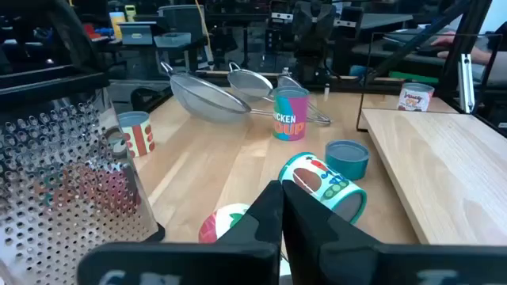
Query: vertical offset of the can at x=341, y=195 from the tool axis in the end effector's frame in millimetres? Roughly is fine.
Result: Offset is 80 mm down.
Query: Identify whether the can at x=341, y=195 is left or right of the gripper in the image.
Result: The can at x=341, y=195? right.
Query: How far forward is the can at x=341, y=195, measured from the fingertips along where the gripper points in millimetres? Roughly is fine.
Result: 129 mm more.
